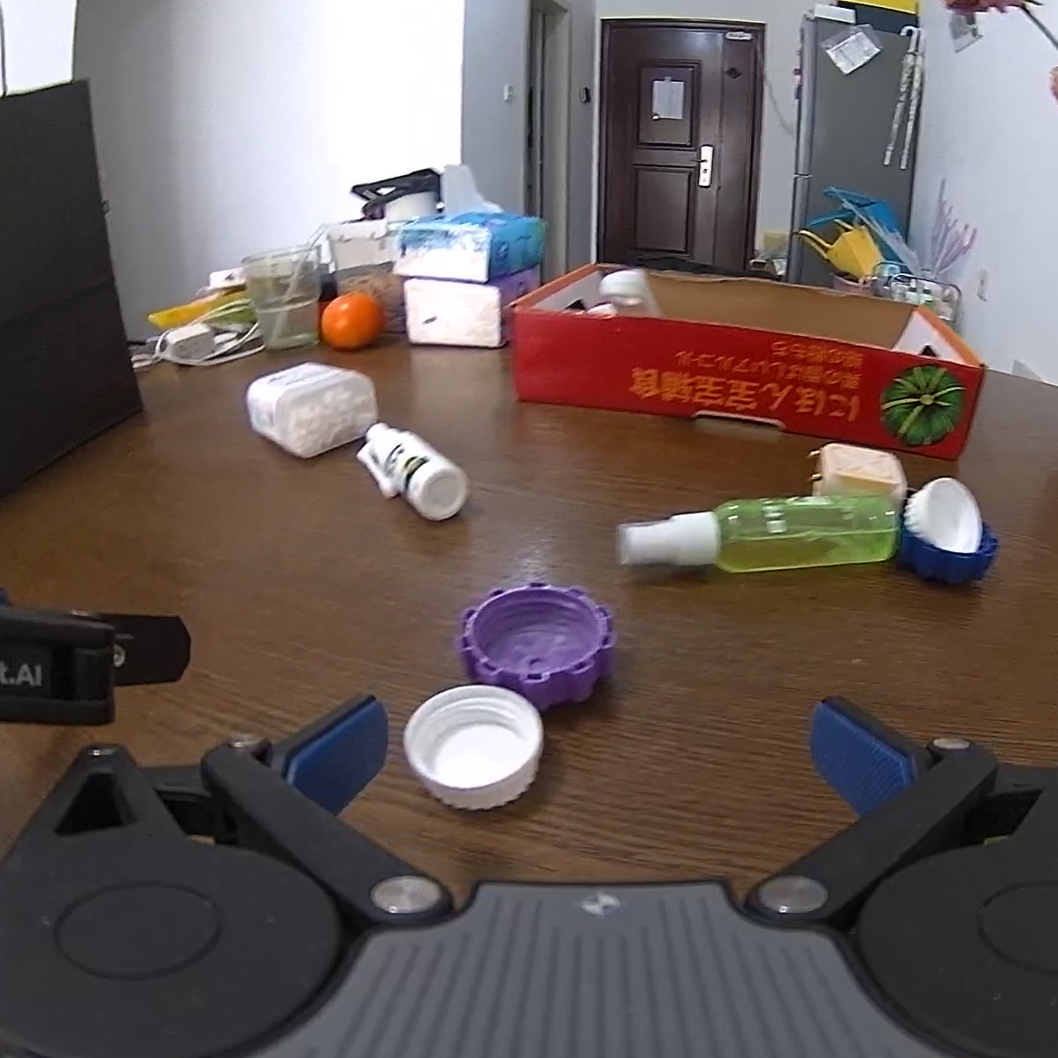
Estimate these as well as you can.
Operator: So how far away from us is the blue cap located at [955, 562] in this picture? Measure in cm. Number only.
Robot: 27.2
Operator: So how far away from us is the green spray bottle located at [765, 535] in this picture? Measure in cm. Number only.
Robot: 27.5
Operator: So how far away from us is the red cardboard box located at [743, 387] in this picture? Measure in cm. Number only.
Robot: 42.2
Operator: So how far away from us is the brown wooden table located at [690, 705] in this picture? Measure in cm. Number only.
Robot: 22.5
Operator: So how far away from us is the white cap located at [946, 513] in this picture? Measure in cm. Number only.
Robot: 28.6
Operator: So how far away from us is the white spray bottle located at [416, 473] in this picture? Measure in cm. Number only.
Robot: 31.5
